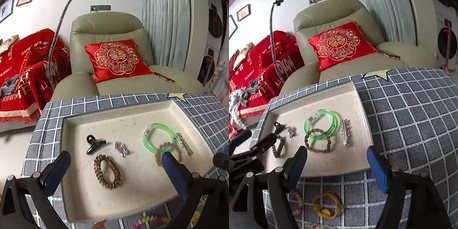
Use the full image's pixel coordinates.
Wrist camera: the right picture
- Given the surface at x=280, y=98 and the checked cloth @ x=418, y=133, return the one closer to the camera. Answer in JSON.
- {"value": "checked cloth @ x=418, y=133"}
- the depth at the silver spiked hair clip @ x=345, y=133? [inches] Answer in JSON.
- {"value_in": 8.2}
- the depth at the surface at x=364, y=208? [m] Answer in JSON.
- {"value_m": 0.120}
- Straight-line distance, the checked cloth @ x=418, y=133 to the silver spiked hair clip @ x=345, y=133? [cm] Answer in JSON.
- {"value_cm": 14.8}
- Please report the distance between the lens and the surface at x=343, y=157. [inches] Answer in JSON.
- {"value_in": 7.3}
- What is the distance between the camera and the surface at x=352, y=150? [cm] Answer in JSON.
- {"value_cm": 19.0}
